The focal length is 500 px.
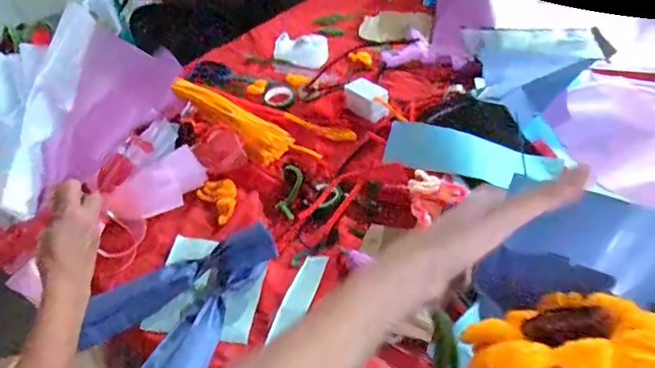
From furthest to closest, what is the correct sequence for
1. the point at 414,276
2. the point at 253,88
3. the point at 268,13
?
the point at 268,13
the point at 253,88
the point at 414,276

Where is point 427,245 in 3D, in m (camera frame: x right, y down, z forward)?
(0.060, 0.037, 0.304)

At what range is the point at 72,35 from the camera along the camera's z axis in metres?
0.59

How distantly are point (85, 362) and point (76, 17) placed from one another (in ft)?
1.38

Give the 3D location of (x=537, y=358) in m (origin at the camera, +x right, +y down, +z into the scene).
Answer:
(0.102, 0.085, 0.245)

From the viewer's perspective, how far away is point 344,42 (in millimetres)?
986

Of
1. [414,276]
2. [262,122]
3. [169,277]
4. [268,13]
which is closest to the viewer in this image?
[414,276]

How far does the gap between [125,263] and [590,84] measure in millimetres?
748

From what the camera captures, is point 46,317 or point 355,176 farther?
point 355,176

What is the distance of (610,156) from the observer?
0.72 metres

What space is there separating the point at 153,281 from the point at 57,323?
160mm

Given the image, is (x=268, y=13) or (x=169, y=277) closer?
(x=169, y=277)

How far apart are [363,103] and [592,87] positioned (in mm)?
353

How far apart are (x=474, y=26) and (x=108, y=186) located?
0.72m

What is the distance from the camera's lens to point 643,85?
0.81 metres

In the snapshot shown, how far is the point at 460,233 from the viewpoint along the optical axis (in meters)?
0.30

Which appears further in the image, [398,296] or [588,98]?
[588,98]

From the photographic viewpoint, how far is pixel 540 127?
741 millimetres

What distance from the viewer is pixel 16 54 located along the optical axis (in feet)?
1.89

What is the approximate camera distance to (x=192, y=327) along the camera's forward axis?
0.57 m

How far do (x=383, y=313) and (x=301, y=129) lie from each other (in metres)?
0.56

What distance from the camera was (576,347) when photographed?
0.24 metres

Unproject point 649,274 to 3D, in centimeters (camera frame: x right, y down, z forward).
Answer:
(19.9, 5.6, 31.2)
